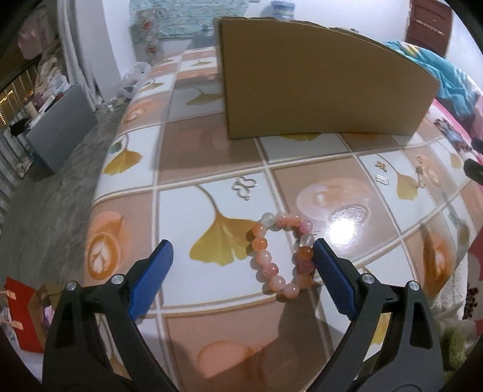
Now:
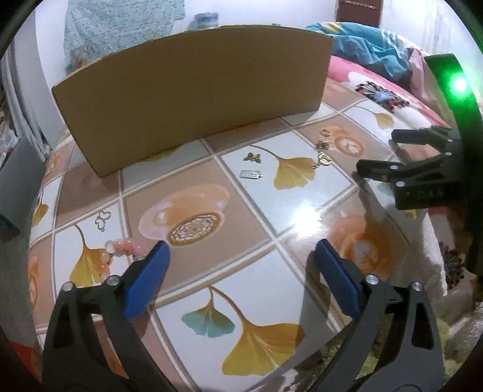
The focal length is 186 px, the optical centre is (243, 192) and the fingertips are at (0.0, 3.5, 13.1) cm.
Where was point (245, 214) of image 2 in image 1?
[382, 212]
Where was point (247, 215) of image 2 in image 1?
[384, 214]
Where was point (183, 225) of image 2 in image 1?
[340, 210]
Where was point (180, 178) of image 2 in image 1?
[329, 165]
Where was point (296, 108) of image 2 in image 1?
[401, 131]
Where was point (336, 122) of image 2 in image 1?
[425, 152]
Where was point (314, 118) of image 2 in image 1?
[411, 143]
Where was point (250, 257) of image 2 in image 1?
[387, 247]
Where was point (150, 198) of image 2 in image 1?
[303, 177]
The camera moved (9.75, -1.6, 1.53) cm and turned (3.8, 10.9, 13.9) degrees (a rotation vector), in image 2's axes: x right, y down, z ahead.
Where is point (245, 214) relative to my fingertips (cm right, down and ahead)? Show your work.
Same point in image 1: (382, 212)
Lens distortion: too large to triangulate
Estimated depth ≈ 13.4 cm
Right of the camera = (x - centre x) · depth / focal length = (245 - 243) · 13.4 / 186 = 0.1 cm
Down from the camera = (y - centre y) · depth / focal length = (214 - 192) · 13.4 / 186 = 1.6 cm
Offset = (right, down, depth) - fingertips = (0.1, 1.6, 13.4) - (0.0, 3.5, 13.1) = (0.1, -1.9, 0.3) cm
If I closed now, would that point be between the fingertips? maybe
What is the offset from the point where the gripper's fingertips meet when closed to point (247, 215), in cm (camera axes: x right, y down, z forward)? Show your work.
Same point in image 1: (384, 214)
Lens distortion: too large to triangulate
Estimated depth ≈ 13.3 cm
Right of the camera = (x - centre x) · depth / focal length = (247 - 243) · 13.3 / 186 = 0.3 cm
Down from the camera = (y - centre y) · depth / focal length = (215 - 192) · 13.3 / 186 = 1.6 cm
Offset = (right, down, depth) - fingertips = (0.3, 1.6, 13.3) - (0.0, 3.5, 13.1) = (0.3, -1.9, 0.2) cm
If I closed now, would that point be between the fingertips? maybe
